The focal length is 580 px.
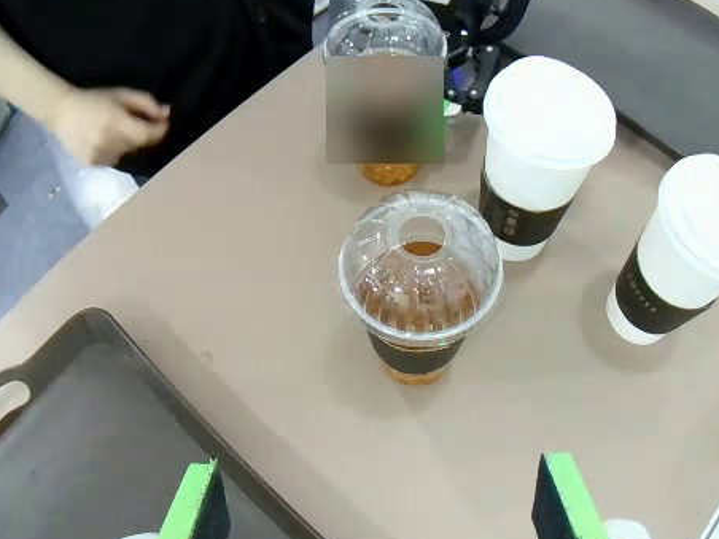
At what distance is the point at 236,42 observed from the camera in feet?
2.05

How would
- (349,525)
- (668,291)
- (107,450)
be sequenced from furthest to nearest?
(107,450) → (349,525) → (668,291)

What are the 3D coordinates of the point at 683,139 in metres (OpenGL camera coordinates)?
(0.344, 0.141, -0.538)

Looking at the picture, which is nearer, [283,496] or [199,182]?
[283,496]

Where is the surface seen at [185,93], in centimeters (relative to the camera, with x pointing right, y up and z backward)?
(-20.4, 21.0, -63.9)

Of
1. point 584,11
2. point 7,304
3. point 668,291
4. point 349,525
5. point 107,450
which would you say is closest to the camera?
point 668,291

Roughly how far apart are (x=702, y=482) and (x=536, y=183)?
0.28 meters

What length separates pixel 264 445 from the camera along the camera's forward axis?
0.43 metres

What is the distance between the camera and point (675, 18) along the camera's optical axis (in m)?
0.63

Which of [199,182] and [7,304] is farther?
[7,304]

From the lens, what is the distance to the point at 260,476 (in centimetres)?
39.4

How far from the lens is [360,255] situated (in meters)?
0.31

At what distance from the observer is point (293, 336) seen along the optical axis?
0.47 metres

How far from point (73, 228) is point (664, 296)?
160.8 cm

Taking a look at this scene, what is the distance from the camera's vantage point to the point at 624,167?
0.53 meters

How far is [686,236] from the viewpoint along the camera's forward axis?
0.31m

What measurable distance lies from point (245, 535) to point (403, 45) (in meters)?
0.38

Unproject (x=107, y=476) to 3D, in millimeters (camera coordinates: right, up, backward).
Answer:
(-204, -166, -415)

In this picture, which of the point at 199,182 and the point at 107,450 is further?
the point at 199,182

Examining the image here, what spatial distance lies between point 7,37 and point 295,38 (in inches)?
13.71

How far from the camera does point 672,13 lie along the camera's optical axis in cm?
63.6

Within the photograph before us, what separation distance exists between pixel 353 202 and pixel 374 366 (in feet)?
0.51

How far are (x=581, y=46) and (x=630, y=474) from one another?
470mm
